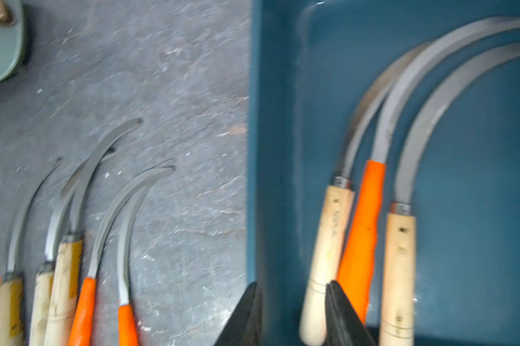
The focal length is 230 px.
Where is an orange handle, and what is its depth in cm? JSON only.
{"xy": [357, 262], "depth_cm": 18.8}
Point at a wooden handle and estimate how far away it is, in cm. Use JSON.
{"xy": [337, 204], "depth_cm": 19.3}
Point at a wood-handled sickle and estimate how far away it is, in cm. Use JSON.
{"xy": [396, 324], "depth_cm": 17.0}
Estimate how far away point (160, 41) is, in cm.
28.3
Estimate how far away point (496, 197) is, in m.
0.182
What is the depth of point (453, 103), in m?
0.194
